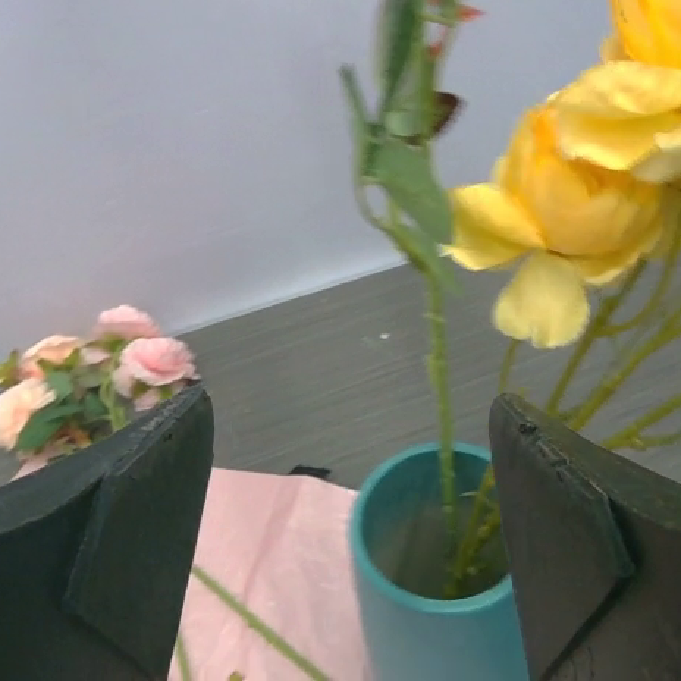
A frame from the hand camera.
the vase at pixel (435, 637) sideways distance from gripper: Right by 29 millimetres.
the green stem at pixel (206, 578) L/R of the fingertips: Left.
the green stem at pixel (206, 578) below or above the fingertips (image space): Below.
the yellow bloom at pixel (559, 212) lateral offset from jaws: Right by 55 millimetres.
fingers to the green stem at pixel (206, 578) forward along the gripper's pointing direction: 79 millimetres.
